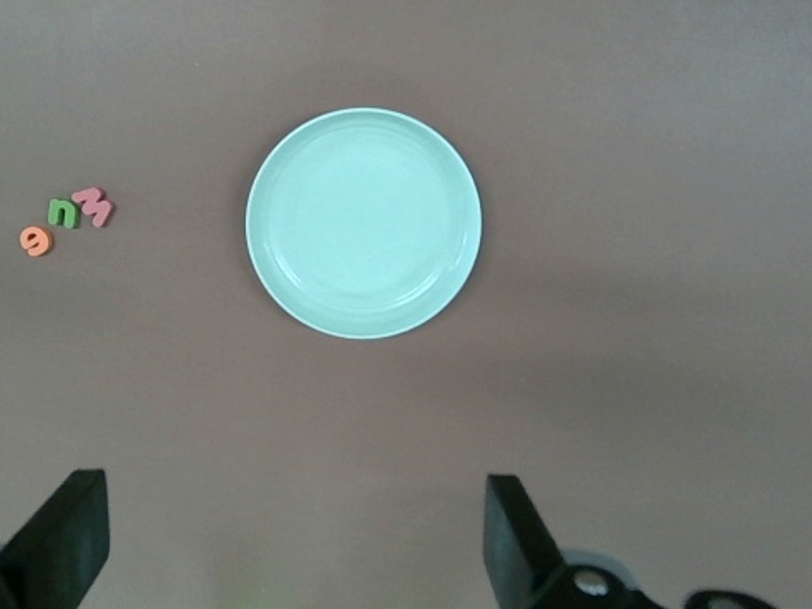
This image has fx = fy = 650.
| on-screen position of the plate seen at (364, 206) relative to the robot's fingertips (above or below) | above |
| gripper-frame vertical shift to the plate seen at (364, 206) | 6 cm up |
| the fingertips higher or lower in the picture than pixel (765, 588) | higher |
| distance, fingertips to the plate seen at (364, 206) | 41 cm |
